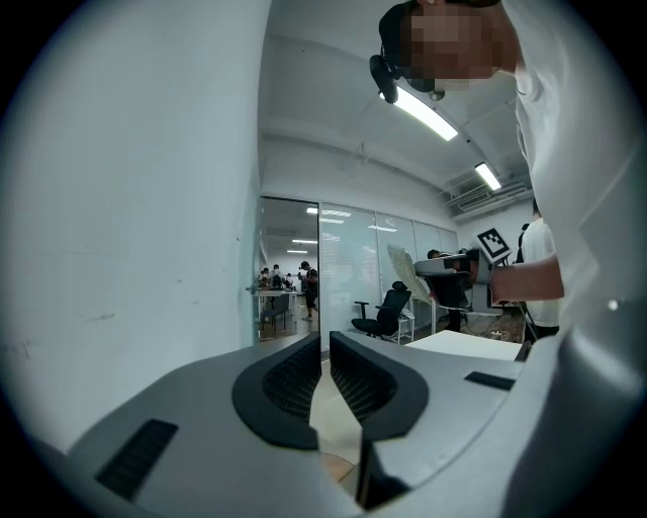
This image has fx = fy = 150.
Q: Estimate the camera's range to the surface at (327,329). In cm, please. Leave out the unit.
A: 223
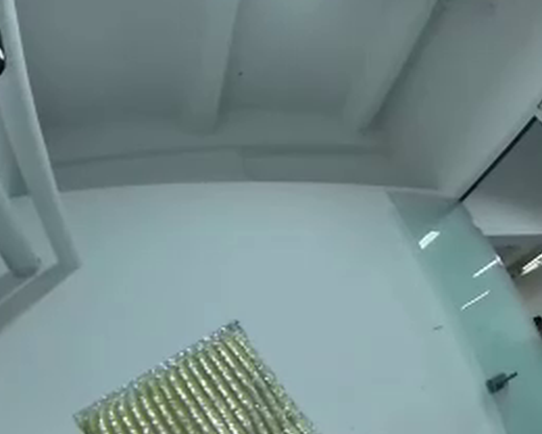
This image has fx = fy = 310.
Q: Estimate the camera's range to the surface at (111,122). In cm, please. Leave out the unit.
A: 220
